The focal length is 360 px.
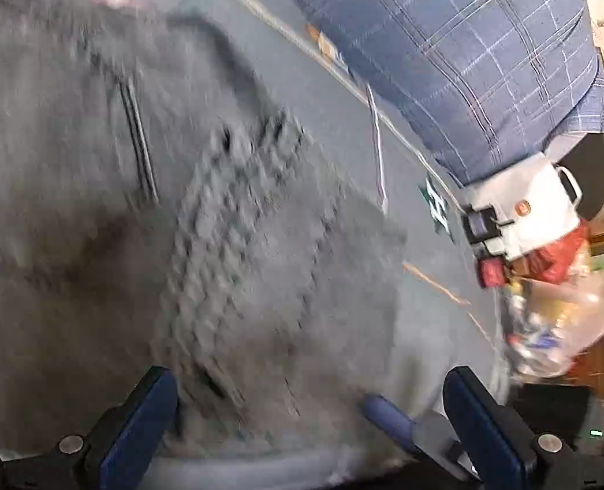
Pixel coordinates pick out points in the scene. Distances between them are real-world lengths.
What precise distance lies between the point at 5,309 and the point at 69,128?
3.19 inches

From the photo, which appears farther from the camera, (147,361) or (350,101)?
(350,101)

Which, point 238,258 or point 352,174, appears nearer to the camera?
point 238,258

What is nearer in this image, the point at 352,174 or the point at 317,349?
the point at 317,349

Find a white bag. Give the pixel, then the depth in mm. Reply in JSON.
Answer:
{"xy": [529, 211], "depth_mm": 591}

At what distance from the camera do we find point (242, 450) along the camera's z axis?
0.165 metres

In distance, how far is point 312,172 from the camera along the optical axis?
246 millimetres

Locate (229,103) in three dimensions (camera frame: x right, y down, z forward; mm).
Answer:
(-43, -85, 198)

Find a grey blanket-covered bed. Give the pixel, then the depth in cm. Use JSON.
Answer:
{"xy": [350, 148], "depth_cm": 31.6}

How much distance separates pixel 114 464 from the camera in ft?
0.197

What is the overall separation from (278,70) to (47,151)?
0.201m

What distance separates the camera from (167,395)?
9.7cm

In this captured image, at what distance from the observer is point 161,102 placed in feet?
0.541

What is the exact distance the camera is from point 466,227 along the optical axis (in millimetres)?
543

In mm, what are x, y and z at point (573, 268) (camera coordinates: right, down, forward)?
(711, 47, 731)

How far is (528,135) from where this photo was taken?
0.604 metres

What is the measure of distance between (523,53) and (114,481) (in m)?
0.687

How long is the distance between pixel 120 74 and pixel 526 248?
71.5 centimetres

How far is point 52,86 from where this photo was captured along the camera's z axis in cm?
12.0
